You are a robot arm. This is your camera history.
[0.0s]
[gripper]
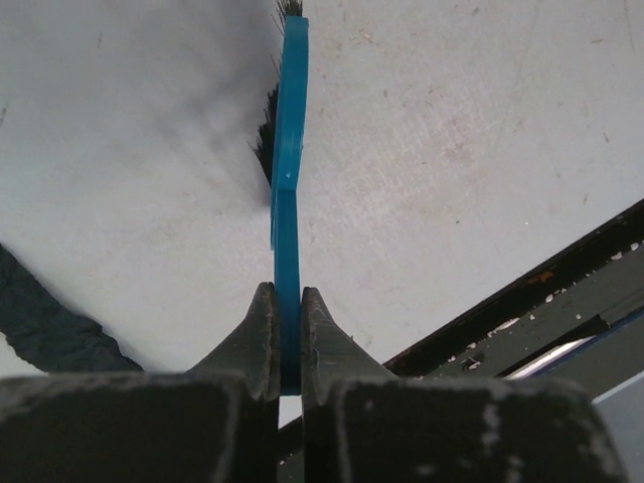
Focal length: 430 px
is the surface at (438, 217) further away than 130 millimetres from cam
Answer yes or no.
Yes.
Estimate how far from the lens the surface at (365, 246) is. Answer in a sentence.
The estimated depth of the surface at (365, 246) from the camera is 269 millimetres.
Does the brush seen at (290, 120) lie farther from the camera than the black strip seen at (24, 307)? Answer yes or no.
No.
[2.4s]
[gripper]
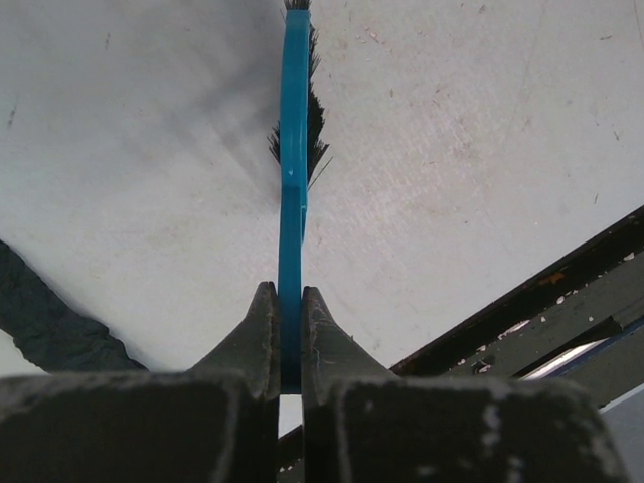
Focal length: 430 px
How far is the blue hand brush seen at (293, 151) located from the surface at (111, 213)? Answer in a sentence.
The blue hand brush seen at (293, 151) and the surface at (111, 213) sit about 130 millimetres from each other.
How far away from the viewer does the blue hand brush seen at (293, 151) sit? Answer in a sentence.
Measured from the camera, the blue hand brush seen at (293, 151) is 153 millimetres away.
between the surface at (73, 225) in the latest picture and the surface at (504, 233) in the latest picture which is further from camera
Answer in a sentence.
Between the surface at (504, 233) in the latest picture and the surface at (73, 225) in the latest picture, the one that lies farther from the camera is the surface at (504, 233) in the latest picture.
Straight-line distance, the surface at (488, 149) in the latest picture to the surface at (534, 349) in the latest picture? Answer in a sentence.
Measured in 3D, the distance from the surface at (488, 149) in the latest picture to the surface at (534, 349) in the latest picture is 160 millimetres.
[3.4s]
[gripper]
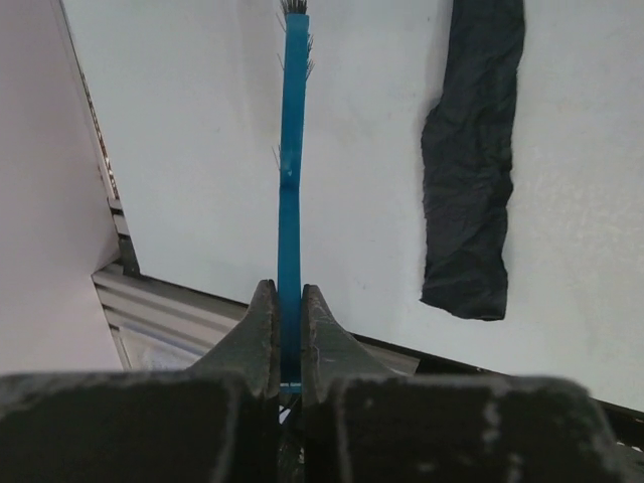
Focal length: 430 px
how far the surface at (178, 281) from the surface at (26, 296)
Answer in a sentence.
The distance of the surface at (178, 281) from the surface at (26, 296) is about 156 millimetres.
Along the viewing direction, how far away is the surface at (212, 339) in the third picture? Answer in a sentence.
The depth of the surface at (212, 339) in the third picture is 424 millimetres.
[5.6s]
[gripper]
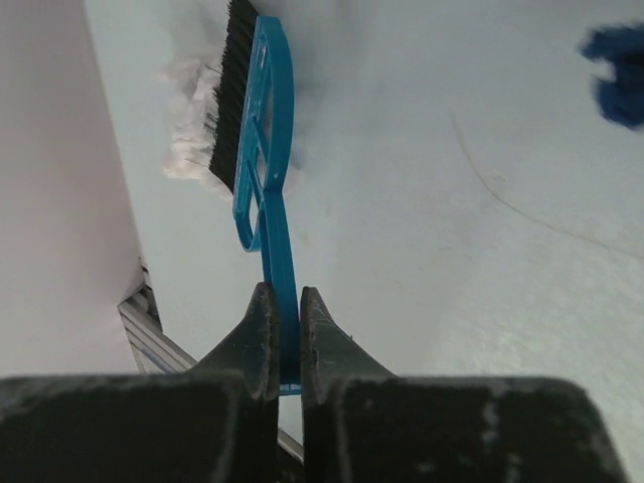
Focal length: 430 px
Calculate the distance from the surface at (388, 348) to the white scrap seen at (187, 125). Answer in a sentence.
The distance of the surface at (388, 348) from the white scrap seen at (187, 125) is about 168 millimetres.
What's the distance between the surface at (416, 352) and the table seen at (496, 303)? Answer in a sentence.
The vector from the surface at (416, 352) to the table seen at (496, 303) has a length of 61 millimetres.
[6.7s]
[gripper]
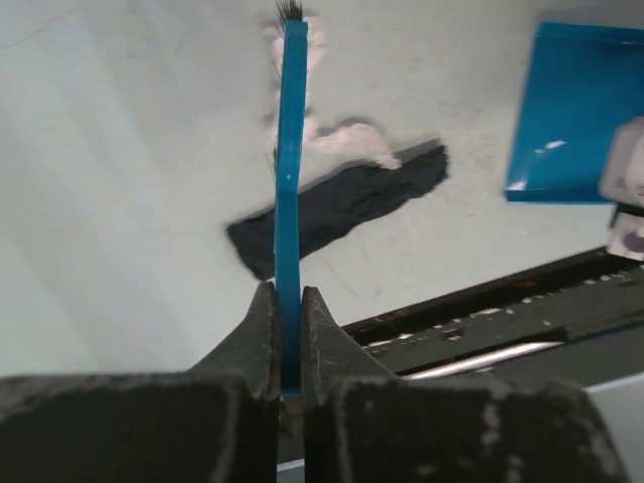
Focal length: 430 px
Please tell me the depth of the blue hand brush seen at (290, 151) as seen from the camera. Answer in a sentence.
The blue hand brush seen at (290, 151) has a depth from the camera of 158 millimetres.
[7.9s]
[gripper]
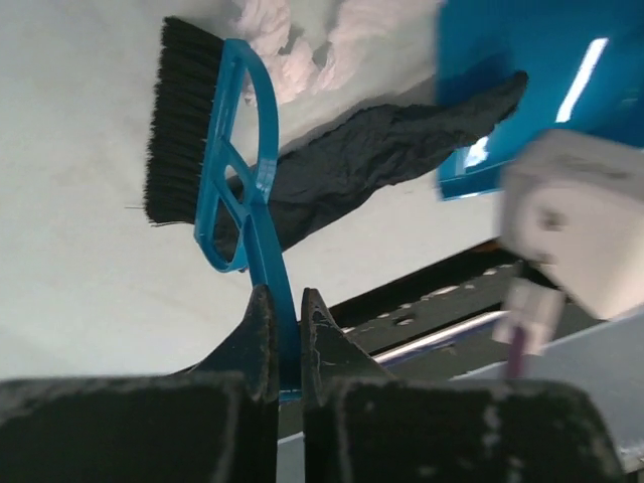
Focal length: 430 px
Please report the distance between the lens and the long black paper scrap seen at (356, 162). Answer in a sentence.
The distance from the camera to the long black paper scrap seen at (356, 162) is 226 millimetres.
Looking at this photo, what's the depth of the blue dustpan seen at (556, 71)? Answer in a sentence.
As far as I can tell, the blue dustpan seen at (556, 71) is 219 millimetres from the camera.
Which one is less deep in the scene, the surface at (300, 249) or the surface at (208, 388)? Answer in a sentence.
Checking the surface at (300, 249) against the surface at (208, 388), the one with less depth is the surface at (208, 388).
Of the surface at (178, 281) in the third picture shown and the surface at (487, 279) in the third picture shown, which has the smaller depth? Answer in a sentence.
Comparing the surface at (178, 281) in the third picture shown and the surface at (487, 279) in the third picture shown, the smaller distance from the camera belongs to the surface at (487, 279) in the third picture shown.
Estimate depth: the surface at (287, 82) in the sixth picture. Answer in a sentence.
The camera sees the surface at (287, 82) in the sixth picture at a depth of 200 millimetres.
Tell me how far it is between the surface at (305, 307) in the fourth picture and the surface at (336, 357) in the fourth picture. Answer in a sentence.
The segment joining the surface at (305, 307) in the fourth picture and the surface at (336, 357) in the fourth picture has a length of 34 millimetres.
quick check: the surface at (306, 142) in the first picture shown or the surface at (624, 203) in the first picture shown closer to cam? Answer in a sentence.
Out of the surface at (306, 142) in the first picture shown and the surface at (624, 203) in the first picture shown, closest to the camera is the surface at (306, 142) in the first picture shown.
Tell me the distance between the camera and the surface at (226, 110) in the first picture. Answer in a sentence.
The surface at (226, 110) in the first picture appears at a camera distance of 220 millimetres.
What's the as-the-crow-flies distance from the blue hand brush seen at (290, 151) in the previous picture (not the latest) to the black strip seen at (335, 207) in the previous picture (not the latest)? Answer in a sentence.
The distance from the blue hand brush seen at (290, 151) in the previous picture (not the latest) to the black strip seen at (335, 207) in the previous picture (not the latest) is 191 millimetres.
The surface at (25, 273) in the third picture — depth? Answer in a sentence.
Relative to the camera, the surface at (25, 273) in the third picture sits at a depth of 407 millimetres.
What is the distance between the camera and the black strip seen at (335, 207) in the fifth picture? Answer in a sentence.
The black strip seen at (335, 207) in the fifth picture sits 348 millimetres from the camera.
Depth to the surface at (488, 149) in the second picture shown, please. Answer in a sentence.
The camera is separated from the surface at (488, 149) in the second picture shown by 256 millimetres.
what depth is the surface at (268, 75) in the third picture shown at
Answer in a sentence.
The surface at (268, 75) in the third picture shown has a depth from the camera of 275 millimetres.
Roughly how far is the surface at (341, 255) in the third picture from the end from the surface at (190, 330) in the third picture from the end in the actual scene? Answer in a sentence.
The distance from the surface at (341, 255) in the third picture from the end to the surface at (190, 330) in the third picture from the end is 240 millimetres.
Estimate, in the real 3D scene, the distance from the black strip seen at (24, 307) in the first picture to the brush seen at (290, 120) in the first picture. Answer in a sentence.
The distance of the black strip seen at (24, 307) in the first picture from the brush seen at (290, 120) in the first picture is about 190 millimetres.
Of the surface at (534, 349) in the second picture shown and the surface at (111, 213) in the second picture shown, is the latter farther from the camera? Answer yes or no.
No.
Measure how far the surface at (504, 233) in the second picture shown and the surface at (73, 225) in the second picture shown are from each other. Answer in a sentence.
Between the surface at (504, 233) in the second picture shown and the surface at (73, 225) in the second picture shown, the distance is 256 millimetres.
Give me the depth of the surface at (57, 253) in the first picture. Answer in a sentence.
The camera is separated from the surface at (57, 253) in the first picture by 232 millimetres.
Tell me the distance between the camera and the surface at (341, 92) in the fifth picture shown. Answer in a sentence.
Relative to the camera, the surface at (341, 92) in the fifth picture shown sits at a depth of 314 millimetres.
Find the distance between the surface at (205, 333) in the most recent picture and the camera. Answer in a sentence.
The distance between the lens and the surface at (205, 333) in the most recent picture is 306 millimetres.
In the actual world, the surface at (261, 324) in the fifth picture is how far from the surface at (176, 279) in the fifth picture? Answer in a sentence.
The distance of the surface at (261, 324) in the fifth picture from the surface at (176, 279) in the fifth picture is about 290 millimetres.
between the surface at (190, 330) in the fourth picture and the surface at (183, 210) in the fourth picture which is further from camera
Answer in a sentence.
For the surface at (190, 330) in the fourth picture versus the surface at (183, 210) in the fourth picture, the deeper object is the surface at (190, 330) in the fourth picture.
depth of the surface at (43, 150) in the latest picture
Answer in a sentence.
The surface at (43, 150) in the latest picture is at a depth of 199 millimetres.
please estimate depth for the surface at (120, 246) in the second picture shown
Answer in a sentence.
The surface at (120, 246) in the second picture shown sits 236 millimetres from the camera.
